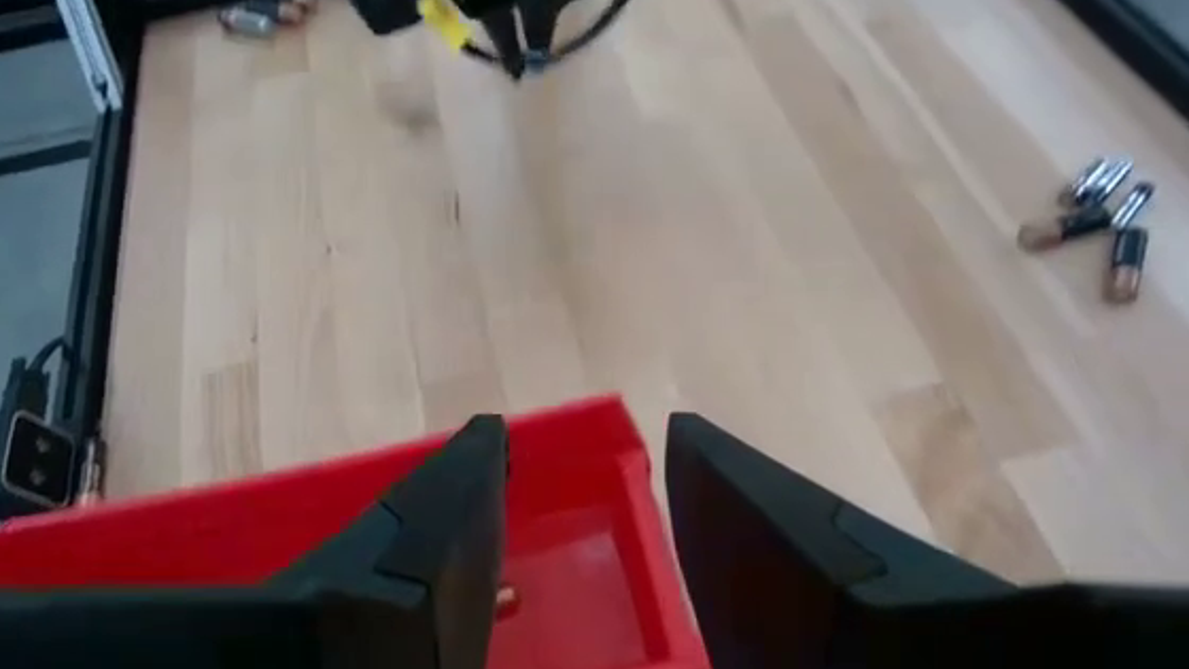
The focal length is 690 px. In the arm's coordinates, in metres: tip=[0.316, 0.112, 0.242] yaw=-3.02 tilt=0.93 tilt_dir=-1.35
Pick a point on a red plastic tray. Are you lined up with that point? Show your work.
Red plastic tray: at (595, 648)
Going straight down, the gripper lands at: (619, 657)
Error right in the image ~ -0.011 m
Error up in the image ~ 0.004 m
Image right, in the arm's axes = (cos(yaw), sin(yaw)) = (cos(-3.02), sin(-3.02)) = (-0.993, -0.121)
Image up, in the arm's axes = (-sin(yaw), cos(yaw)) = (0.121, -0.993)
Move = error right * image right + error up * image up = -0.011 * (-0.993, -0.121) + 0.004 * (0.121, -0.993) = (0.011, -0.003) m
Target = tip + move = (0.316, 0.112) + (0.011, -0.003) = (0.327, 0.109) m
Length of the move = sqrt(0.011**2 + (-0.003)**2) = 0.011 m
Lined up (within 0.02 m)? 0.011 < 0.02, so yes
